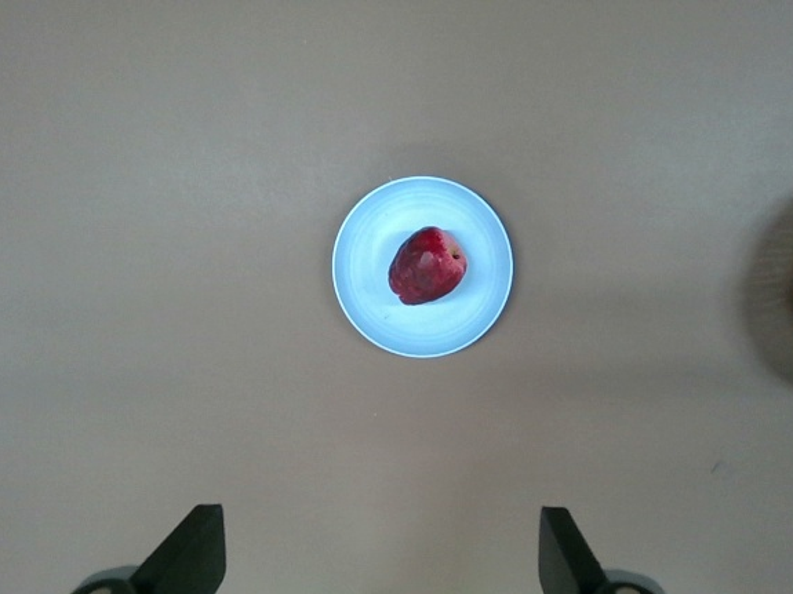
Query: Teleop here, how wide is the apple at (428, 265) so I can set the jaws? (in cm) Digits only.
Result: 8.2
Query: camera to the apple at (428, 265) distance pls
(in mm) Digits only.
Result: 535
